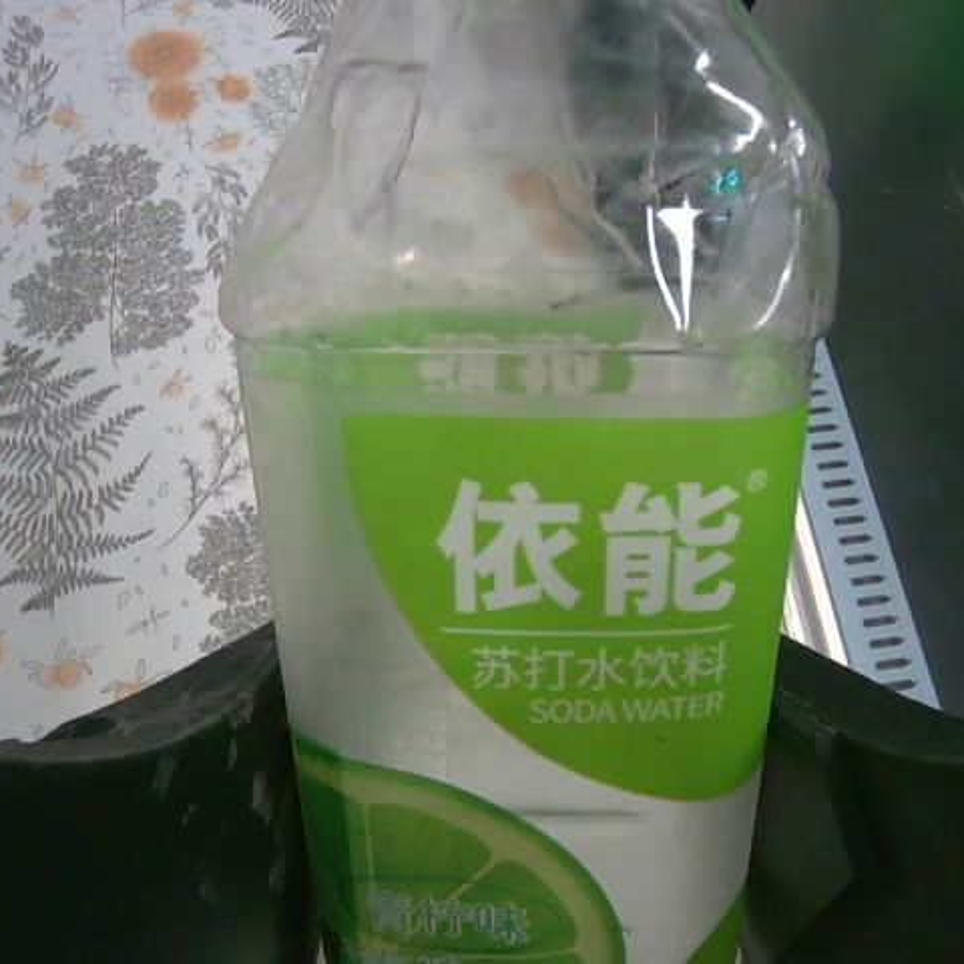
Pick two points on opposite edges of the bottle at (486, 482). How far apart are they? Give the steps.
Physical span ≈ 5.0 cm
Opposite edges: (258, 482), (798, 482)
Apparent span = 798 - 258 = 540 px
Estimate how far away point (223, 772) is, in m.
0.071
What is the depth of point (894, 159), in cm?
52.6
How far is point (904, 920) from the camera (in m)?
0.062
